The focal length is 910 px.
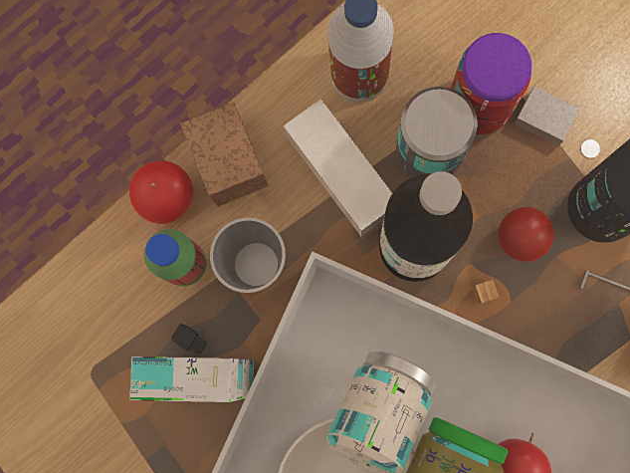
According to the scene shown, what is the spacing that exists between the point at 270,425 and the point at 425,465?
19.3cm

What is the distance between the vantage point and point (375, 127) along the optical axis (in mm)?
990

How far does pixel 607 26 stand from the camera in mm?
996

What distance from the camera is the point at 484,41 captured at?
864 mm

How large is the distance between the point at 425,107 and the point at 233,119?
0.199 metres

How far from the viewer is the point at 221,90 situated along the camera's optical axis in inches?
66.86

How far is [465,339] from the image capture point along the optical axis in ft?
3.115

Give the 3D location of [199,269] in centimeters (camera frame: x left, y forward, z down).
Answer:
(12.0, 94.4, 3.4)

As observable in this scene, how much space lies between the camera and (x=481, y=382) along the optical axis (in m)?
0.942

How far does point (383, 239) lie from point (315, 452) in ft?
0.778

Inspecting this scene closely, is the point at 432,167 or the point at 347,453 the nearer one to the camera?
the point at 347,453

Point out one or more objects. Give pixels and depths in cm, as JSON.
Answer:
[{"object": "coin", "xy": [590, 148], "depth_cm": 97.5}, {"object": "bottle", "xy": [360, 49], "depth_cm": 85.0}, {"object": "box", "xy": [190, 378], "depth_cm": 77.8}]

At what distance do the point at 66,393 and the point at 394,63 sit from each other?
0.503 metres

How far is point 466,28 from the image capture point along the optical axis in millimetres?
1002

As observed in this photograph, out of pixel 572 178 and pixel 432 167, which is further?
pixel 572 178

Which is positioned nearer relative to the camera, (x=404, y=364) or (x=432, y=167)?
(x=404, y=364)

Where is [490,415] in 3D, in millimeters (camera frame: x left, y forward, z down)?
(-181, 937, 185)

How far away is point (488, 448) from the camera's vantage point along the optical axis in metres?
0.813
